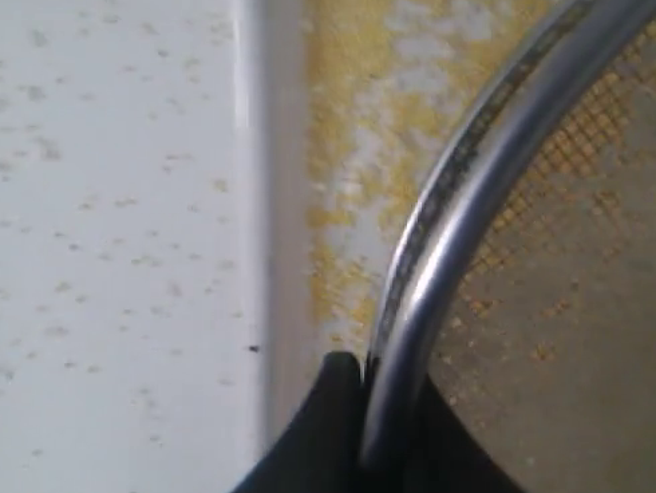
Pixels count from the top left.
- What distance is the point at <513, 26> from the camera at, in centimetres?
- Approx. 17.8 centimetres
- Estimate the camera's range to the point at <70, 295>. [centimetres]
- Approx. 19.3 centimetres
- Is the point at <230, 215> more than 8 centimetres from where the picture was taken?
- Yep
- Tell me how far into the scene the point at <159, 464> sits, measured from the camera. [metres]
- Approx. 0.206 metres
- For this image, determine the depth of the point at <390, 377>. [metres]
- Approx. 0.087 metres
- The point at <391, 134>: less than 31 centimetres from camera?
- Yep
